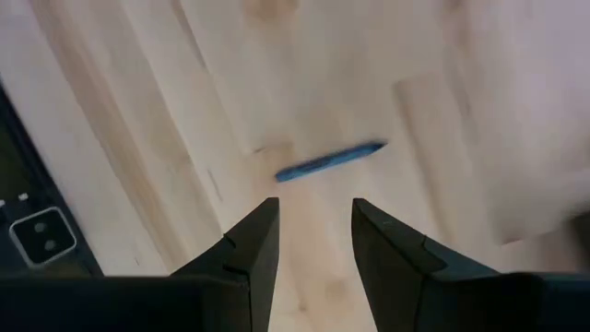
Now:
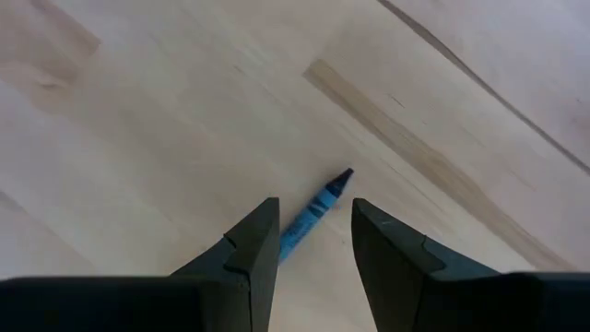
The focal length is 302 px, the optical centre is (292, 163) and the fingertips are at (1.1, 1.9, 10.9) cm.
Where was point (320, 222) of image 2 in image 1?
[352, 161]
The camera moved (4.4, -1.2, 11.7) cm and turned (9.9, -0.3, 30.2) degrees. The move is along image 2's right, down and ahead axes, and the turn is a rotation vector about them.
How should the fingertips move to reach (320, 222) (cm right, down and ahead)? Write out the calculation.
In image 1: (352, 161)
Lens distortion: small
Without the rotation = (352, 161) rotated by (-9.9, 0.3, -30.2) degrees = (358, 180)
Parallax in y = 180 - 222 = -42 px
Pixels from centre = 180 - 163 = 17 px
Depth = (focal length × move down - pixels from centre × move ahead) / parallax = (302 × (-1.2) - 17 × 11.7) / (-42) = (-362.4 - 198.9) / (-42) = -561.3 / (-42) = 13.4 cm
Right of the camera = (x - centre x) × depth / focal length = (320 - 292) × 13.4 / 302 = 1.2 cm
Down from the camera = (y - centre y) × depth / focal length = (222 - 163) × 13.4 / 302 = 2.6 cm
Offset = (right, down, depth) - fingertips = (1.2, 2.6, 13.4) - (1.1, 1.9, 10.9) = (0.1, 0.7, 2.5) cm
Between the fingers? no
